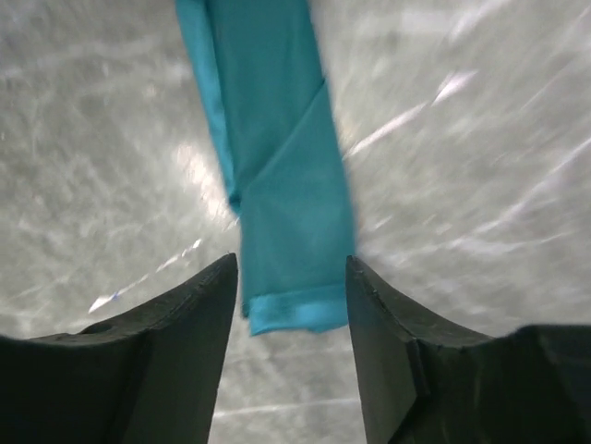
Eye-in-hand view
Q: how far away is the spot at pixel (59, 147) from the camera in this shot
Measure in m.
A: 0.274 metres
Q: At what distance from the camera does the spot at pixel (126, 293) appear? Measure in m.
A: 0.277 metres
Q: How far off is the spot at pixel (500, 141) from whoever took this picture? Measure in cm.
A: 24.2 centimetres
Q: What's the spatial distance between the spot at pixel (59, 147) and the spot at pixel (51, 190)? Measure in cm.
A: 3.3 centimetres
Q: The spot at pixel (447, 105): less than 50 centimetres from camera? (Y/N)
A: Y
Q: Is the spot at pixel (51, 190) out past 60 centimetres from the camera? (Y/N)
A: N
